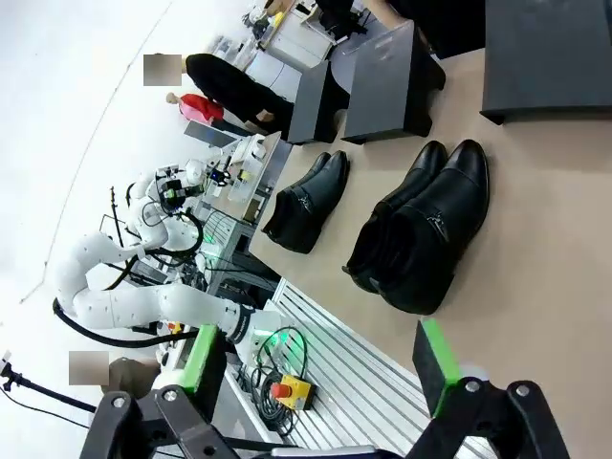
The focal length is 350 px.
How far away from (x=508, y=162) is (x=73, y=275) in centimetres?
103.5

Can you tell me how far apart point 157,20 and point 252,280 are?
4698 mm

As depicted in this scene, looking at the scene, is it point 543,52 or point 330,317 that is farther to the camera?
point 330,317

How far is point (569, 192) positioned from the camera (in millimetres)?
336

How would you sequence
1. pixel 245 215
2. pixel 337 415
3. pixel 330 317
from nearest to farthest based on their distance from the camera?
pixel 337 415 < pixel 330 317 < pixel 245 215

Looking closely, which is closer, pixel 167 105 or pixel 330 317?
pixel 330 317

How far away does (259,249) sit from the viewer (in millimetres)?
1141

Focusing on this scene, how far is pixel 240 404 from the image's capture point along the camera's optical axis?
1.003 m

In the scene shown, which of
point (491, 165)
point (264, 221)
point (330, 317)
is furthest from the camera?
point (264, 221)

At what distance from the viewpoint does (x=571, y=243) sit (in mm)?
316

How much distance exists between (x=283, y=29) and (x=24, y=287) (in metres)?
5.157

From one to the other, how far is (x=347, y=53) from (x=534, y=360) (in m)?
3.991

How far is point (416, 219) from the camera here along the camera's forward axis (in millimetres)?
435

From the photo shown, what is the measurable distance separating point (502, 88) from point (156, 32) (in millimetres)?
5586

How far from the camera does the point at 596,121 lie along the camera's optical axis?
0.316m

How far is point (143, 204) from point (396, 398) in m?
0.940

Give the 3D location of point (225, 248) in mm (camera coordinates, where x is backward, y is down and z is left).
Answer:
(-2119, 74, 507)

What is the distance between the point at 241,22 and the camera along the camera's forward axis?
480.9 centimetres

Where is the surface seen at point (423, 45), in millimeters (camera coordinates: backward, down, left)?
(-587, -378, -231)

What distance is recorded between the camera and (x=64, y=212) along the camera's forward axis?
168.20 inches

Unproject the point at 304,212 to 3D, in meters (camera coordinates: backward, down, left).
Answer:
(-0.803, -0.055, 0.005)

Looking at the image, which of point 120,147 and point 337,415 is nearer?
point 337,415

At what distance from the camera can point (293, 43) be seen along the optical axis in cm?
376.6
